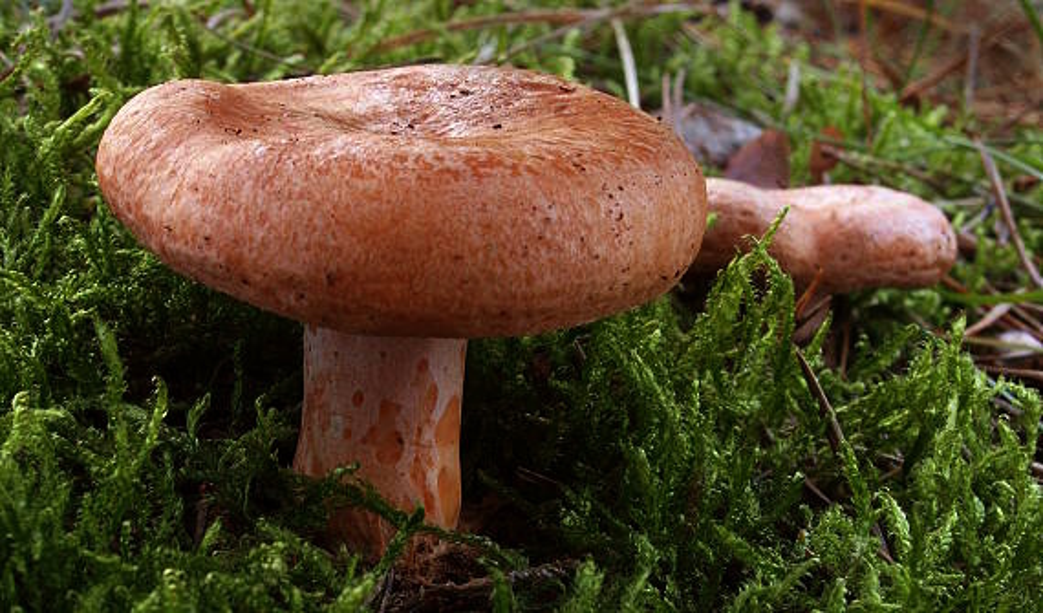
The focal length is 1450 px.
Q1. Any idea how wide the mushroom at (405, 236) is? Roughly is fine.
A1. roughly 0.08 m

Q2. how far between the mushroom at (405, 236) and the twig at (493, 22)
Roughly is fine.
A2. Roughly 0.15 m in a straight line.

